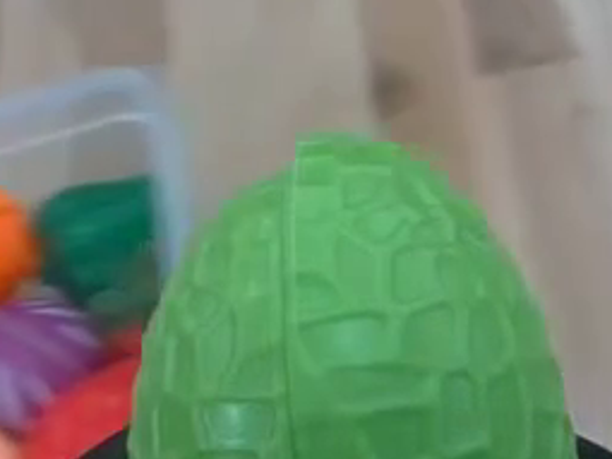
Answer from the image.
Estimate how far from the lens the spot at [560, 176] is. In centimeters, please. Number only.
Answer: 29.7
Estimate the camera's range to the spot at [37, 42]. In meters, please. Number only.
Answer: 0.387
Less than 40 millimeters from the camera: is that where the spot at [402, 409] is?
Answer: no
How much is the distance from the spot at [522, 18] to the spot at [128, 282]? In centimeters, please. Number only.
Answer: 19.3
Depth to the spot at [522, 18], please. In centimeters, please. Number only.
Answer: 33.3
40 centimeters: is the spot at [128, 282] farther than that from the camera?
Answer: no
